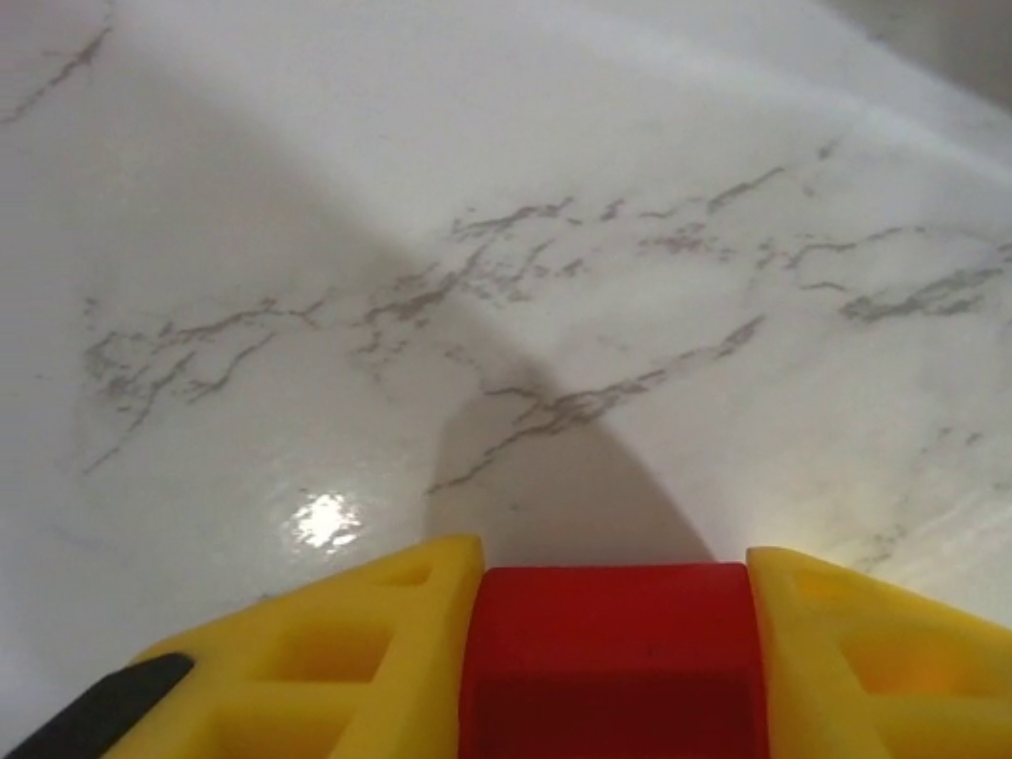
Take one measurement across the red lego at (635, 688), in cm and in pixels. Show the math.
Actual span ≈ 3.1 cm
Opposite edges: (462, 688), (763, 688)
Span in the image = 763 − 462 = 301 px
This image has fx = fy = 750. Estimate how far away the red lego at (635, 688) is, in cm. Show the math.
Depth = focal length × actual span ÷ span in the image = 750 × 3.1 ÷ 301 = 7.7 cm
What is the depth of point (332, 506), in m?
0.097
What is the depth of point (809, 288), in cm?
9.1
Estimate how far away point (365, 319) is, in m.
0.094
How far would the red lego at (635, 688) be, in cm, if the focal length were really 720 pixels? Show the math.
Depth = focal length × actual span ÷ span in the image = 720 × 3.1 ÷ 301 = 7.4 cm
